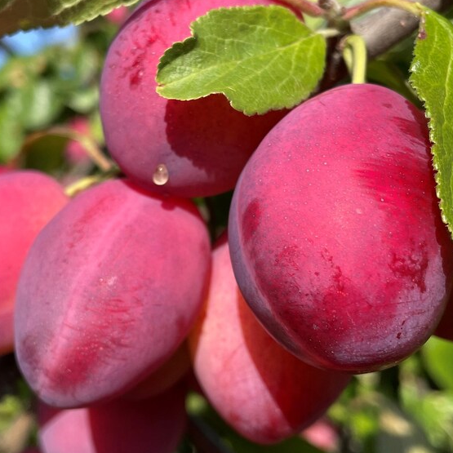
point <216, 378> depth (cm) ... 21.1
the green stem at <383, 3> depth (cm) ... 19.5
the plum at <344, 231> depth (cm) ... 16.3
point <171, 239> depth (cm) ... 20.2
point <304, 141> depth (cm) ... 17.0
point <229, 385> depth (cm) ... 20.8
